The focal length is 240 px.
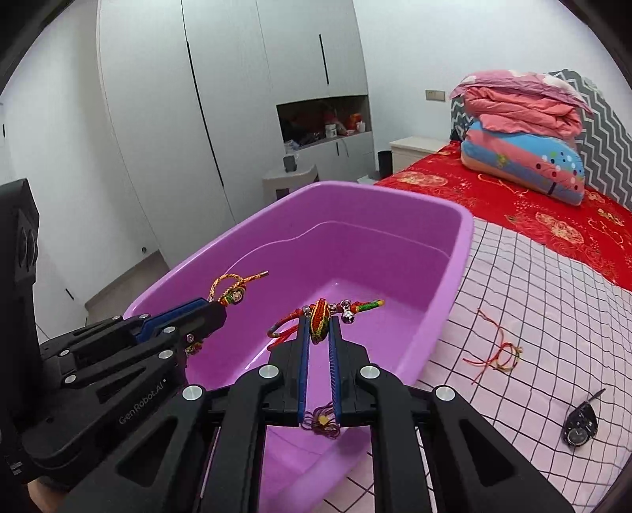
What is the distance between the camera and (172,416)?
5.2 cm

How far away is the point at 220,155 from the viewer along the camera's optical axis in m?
1.267

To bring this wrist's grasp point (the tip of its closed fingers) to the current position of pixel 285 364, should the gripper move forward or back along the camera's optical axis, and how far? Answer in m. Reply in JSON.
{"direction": "back", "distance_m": 0.045}

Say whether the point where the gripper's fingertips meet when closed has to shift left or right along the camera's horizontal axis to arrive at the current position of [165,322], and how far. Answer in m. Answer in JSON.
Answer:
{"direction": "left", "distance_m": 0.094}

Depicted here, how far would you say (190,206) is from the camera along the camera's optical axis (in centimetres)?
127.8

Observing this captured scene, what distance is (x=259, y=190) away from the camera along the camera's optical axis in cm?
155.6

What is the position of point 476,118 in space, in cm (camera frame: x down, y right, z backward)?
(-66.7, 70.5, -74.3)

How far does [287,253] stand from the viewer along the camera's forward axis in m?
0.364

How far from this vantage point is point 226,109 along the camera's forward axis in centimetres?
114.7

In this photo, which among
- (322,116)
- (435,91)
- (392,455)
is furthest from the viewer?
(322,116)

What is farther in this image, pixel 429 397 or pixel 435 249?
pixel 435 249

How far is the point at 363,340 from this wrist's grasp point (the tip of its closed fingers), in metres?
0.244

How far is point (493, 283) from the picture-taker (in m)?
0.385

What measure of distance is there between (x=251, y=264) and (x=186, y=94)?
1310 mm

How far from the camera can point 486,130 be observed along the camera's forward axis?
2.315ft

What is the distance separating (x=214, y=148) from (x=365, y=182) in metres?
1.458

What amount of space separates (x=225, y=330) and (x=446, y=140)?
2.112 m

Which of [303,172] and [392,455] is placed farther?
[303,172]

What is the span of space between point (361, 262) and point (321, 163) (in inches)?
64.98

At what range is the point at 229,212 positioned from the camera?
147.7 cm

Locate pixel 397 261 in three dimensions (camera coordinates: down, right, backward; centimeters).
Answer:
(-1.1, 12.2, -35.4)

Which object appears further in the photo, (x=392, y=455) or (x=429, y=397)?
(x=429, y=397)

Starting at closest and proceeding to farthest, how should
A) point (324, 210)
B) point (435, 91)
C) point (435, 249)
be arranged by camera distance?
point (435, 249) → point (324, 210) → point (435, 91)

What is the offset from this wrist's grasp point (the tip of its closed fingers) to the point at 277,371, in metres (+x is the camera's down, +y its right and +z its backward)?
(-0.002, -0.015, 0.053)

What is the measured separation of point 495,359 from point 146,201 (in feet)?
5.090

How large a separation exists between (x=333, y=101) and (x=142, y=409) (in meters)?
2.660

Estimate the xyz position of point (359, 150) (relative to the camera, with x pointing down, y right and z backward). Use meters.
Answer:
(-1.103, 0.389, -2.050)
